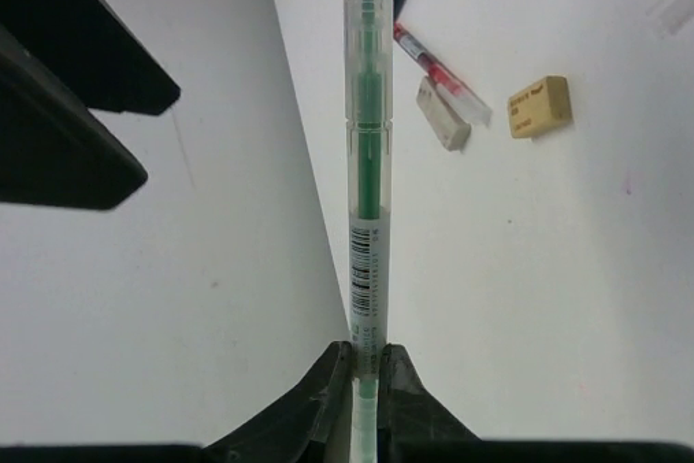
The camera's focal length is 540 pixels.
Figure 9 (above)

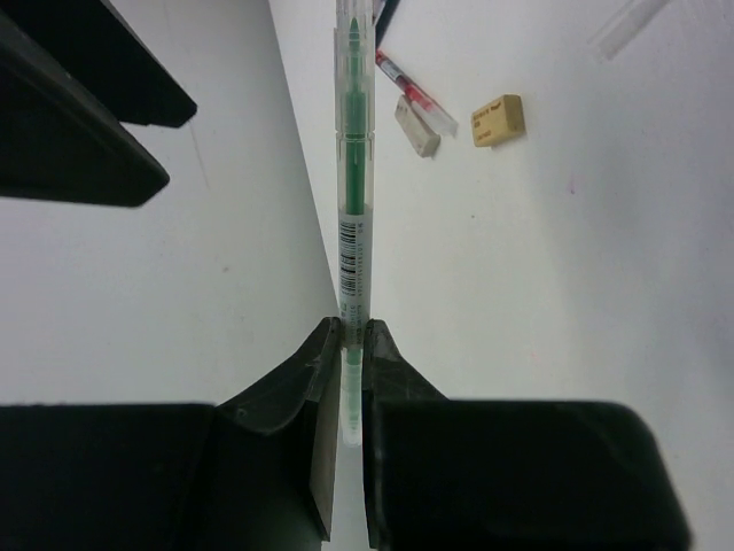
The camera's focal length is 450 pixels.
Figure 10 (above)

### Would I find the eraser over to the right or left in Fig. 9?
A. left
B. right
B.

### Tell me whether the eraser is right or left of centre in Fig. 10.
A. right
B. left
A.

